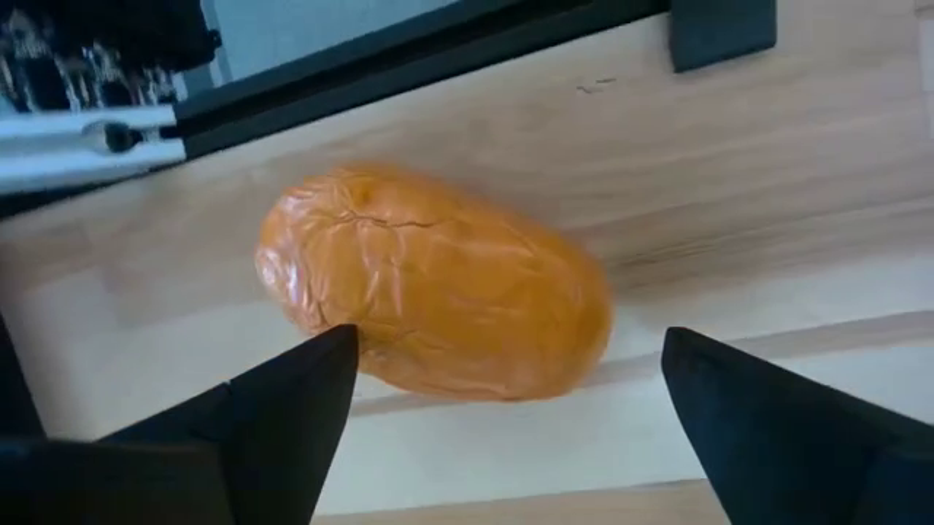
Can you estimate how long the yellow-orange fruit is, in centimetres? No need to be exact.
10 centimetres
What width must the gripper clear to close on the yellow-orange fruit, in centimetres? No need to be exact.
5 centimetres
